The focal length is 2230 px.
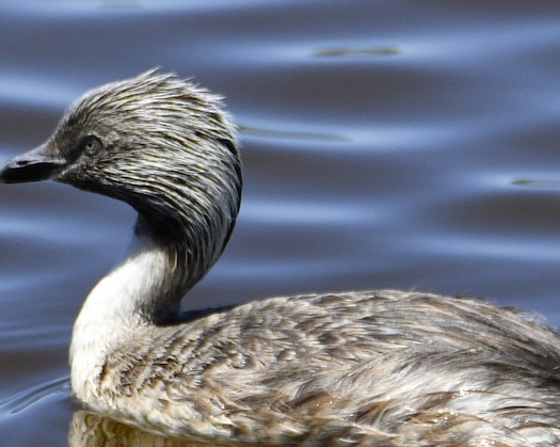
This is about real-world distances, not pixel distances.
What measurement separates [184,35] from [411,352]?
4.70m

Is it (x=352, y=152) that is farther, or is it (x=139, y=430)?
(x=352, y=152)

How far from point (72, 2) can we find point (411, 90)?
2.27 metres

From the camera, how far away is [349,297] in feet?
30.3

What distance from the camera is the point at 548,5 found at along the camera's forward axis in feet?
43.7

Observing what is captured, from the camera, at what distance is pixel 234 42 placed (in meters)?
13.0

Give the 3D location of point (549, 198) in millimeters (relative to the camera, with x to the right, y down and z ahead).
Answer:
(1371, -125, 11327)

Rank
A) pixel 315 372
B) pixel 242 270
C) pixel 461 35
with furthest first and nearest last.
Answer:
pixel 461 35, pixel 242 270, pixel 315 372

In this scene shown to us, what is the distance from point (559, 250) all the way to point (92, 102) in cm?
257

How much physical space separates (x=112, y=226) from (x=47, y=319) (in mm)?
1108

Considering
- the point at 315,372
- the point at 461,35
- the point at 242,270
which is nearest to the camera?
the point at 315,372

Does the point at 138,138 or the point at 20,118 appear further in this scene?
the point at 20,118

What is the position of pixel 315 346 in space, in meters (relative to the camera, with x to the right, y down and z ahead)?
(0.14, 0.49, 8.95)

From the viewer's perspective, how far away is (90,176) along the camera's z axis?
9641mm

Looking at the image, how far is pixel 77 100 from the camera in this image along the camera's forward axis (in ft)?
31.5

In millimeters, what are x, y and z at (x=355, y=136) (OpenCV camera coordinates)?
(411, -474, 12118)

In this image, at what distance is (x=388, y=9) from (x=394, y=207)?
2.38 m

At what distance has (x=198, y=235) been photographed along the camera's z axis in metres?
9.70

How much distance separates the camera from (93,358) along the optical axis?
955 cm

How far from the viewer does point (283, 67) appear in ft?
41.8

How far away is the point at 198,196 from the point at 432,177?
226cm

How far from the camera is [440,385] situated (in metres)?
8.67

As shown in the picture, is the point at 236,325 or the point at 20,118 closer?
the point at 236,325
